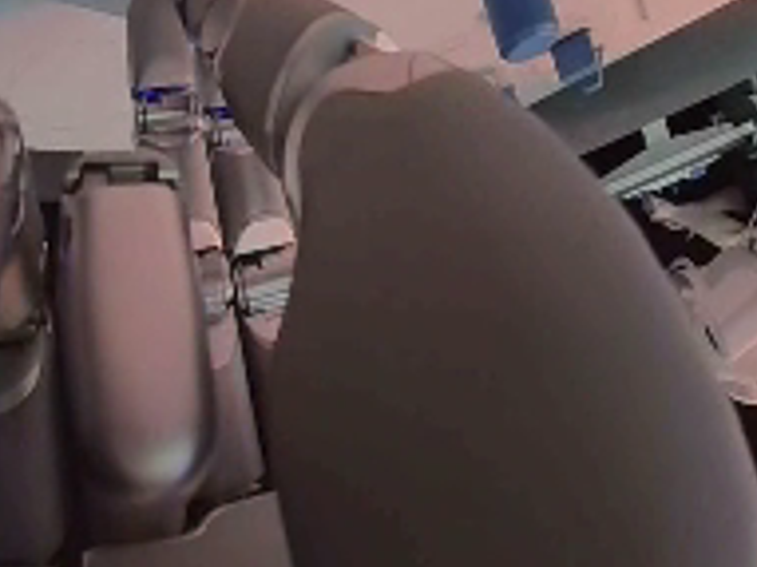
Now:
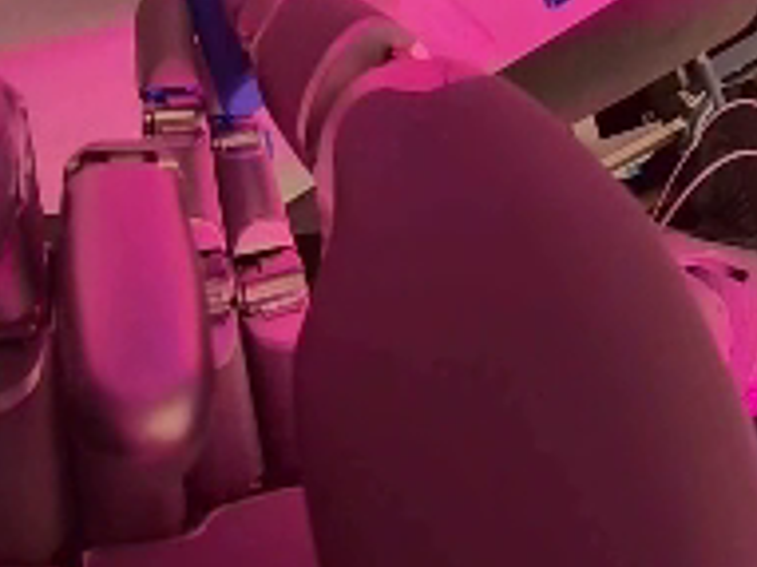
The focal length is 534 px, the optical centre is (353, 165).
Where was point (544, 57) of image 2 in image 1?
[672, 44]
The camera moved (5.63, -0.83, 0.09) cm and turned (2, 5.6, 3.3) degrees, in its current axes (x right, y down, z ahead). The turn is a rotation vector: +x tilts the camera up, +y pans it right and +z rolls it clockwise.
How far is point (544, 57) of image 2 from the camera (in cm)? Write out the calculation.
In image 1: (672, 44)
Lens distortion: too large to triangulate
Estimated depth ~ 37.4 cm
